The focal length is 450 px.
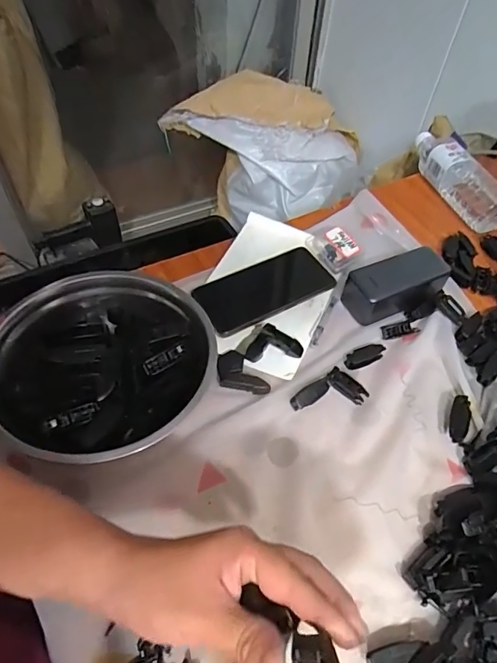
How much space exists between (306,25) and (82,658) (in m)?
1.328

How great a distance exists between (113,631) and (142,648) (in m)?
0.026

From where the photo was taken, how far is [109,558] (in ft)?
0.816

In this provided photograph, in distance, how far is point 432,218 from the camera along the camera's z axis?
2.165 ft

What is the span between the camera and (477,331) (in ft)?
1.701

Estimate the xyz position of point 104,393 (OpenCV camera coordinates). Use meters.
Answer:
(-0.126, 0.056, 0.418)

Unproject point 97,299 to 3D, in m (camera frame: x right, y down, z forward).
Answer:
(-0.159, -0.034, 0.508)

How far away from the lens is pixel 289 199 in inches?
47.32

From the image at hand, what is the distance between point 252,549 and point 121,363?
25.0 centimetres

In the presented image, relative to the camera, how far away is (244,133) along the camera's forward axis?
1129 mm

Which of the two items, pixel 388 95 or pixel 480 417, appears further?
pixel 388 95

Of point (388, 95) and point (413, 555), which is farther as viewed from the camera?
point (388, 95)

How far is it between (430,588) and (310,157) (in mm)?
1004

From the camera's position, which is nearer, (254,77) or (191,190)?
(254,77)

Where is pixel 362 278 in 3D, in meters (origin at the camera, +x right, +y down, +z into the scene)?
(0.139, -0.063, 0.529)

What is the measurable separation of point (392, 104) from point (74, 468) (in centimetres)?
135.0

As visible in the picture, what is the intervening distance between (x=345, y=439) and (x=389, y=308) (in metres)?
0.182

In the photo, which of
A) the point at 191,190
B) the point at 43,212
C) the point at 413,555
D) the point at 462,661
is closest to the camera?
the point at 462,661

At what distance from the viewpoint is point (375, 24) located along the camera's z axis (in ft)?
3.853

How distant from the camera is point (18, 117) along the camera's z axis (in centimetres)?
108.2

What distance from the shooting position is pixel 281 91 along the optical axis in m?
1.076

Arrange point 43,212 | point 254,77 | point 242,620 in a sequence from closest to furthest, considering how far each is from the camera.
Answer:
point 242,620, point 254,77, point 43,212

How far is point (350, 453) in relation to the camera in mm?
436
